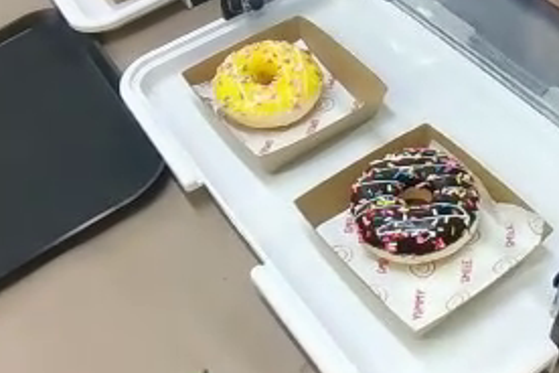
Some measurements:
Camera-to-donut at (416,199) range (centimeters)?

Looks like 53.2 centimetres.

Set the gripper width for the donut at (416,199): how wide is it (centimeters)?

Looks like 9.2 centimetres.

How far does the black tray lie from the point of view of this shot (centimeters)?

Somewhere near 63.4 centimetres.

